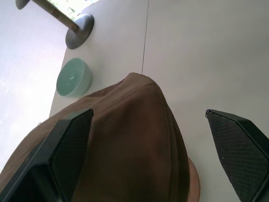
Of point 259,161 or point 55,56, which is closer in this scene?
point 259,161

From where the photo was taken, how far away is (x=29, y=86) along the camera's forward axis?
2.168 feet

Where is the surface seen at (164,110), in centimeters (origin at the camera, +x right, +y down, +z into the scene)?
(2.0, 0.6, 10.8)

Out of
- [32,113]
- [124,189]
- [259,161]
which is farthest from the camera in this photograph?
[32,113]

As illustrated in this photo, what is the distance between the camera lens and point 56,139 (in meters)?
0.067

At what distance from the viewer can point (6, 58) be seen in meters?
0.587

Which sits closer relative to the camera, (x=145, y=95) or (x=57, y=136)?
(x=57, y=136)

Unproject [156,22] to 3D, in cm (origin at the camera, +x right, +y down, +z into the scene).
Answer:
(6.1, -21.8, 44.9)

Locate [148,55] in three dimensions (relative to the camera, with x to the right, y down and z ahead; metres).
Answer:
(0.038, -0.120, 0.427)

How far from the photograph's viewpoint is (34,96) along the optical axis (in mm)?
676

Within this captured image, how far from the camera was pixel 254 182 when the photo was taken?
0.065 metres

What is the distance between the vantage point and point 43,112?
2.293 feet

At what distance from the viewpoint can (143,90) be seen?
12.0cm

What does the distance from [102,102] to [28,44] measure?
70.9 centimetres

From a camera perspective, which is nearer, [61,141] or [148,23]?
[61,141]

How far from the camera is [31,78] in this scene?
67.2cm

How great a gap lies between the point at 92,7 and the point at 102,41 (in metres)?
0.226

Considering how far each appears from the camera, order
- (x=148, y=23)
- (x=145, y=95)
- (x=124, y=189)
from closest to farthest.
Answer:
(x=124, y=189) → (x=145, y=95) → (x=148, y=23)

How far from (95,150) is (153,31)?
419 millimetres

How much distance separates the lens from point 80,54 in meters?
0.614

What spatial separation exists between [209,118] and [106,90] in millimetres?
94

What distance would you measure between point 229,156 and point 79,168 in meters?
0.074

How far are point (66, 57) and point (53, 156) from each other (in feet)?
2.235
